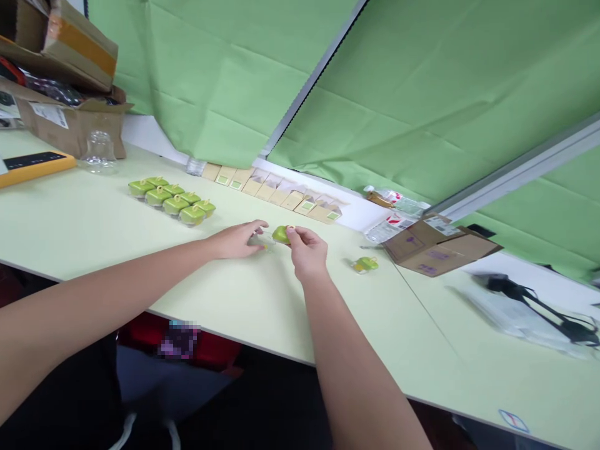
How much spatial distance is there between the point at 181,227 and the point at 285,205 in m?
0.413

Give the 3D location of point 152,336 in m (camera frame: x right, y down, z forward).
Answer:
(-0.314, 0.323, 0.362)

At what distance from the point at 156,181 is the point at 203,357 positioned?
53.8 cm

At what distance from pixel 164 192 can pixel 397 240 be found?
0.789 metres

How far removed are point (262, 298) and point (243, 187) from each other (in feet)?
1.614

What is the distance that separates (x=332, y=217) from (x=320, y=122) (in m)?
0.414

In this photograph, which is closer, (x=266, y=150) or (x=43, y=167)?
(x=43, y=167)

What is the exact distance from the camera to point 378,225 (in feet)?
2.775

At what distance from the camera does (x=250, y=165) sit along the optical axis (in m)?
0.599

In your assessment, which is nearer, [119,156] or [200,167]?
[119,156]

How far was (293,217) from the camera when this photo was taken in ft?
2.243

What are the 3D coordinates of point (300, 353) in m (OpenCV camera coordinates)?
(-0.002, 0.239, 0.291)

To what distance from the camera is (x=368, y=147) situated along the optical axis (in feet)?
2.446

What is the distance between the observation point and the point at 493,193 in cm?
89.4

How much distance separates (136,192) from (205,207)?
15.3 cm

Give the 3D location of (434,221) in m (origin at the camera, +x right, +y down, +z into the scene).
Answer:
(0.412, -0.018, 0.789)

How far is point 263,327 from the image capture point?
28.6 centimetres

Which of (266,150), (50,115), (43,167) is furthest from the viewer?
(266,150)

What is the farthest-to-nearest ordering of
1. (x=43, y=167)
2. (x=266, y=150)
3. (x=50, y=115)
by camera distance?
(x=266, y=150)
(x=50, y=115)
(x=43, y=167)

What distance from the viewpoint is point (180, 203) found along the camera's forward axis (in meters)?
0.365

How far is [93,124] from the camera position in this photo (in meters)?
0.331

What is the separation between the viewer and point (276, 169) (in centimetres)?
66.9
